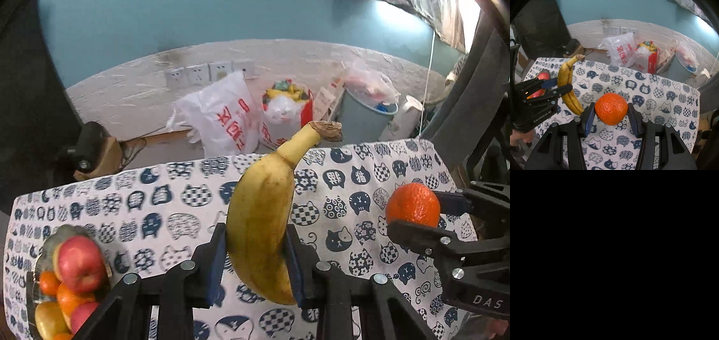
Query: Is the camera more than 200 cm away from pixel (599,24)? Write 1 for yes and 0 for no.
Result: 0
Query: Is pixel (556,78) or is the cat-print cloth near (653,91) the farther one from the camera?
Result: the cat-print cloth near (653,91)
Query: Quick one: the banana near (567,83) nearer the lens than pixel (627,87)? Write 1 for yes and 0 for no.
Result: 1
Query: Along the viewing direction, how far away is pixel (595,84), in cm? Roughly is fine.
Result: 28 cm
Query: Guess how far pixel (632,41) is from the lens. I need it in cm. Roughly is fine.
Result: 61 cm
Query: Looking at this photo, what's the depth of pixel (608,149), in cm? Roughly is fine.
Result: 18 cm
